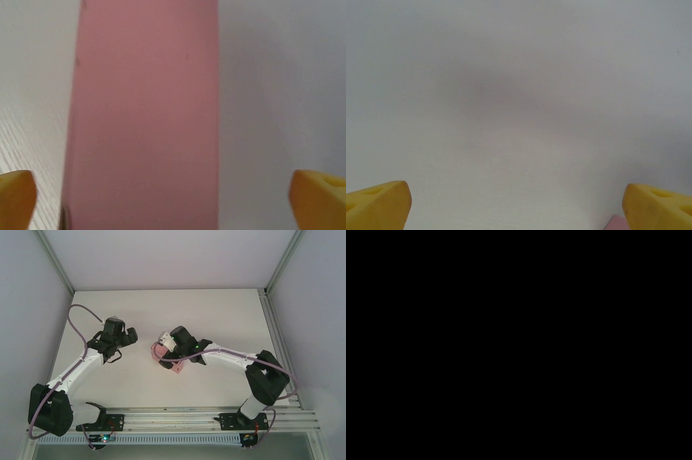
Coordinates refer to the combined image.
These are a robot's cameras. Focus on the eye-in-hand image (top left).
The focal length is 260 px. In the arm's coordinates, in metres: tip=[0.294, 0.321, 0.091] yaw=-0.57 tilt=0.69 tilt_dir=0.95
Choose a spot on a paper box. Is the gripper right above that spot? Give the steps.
Paper box: pixel (148, 88)
Spot straight below the gripper: (165, 180)
Offset right in the picture ~ -0.006 m
Offset up in the picture ~ 0.030 m
Picture right, in the arm's axes = (cos(yaw), sin(yaw)) = (cos(-0.57), sin(-0.57)) = (0.842, -0.540)
Picture up, in the arm's axes = (-sin(yaw), cos(yaw)) = (0.540, 0.842)
Move = offset right * picture right + offset up * picture up = -0.006 * (0.842, -0.540) + 0.030 * (0.540, 0.842) = (0.011, 0.028) m
New position = tip + move = (0.294, 0.321) + (0.011, 0.028) = (0.305, 0.349) m
Length of the move = sqrt(0.011**2 + 0.028**2) = 0.030 m
Lined up (within 0.02 m)? 0.030 >= 0.02, so no
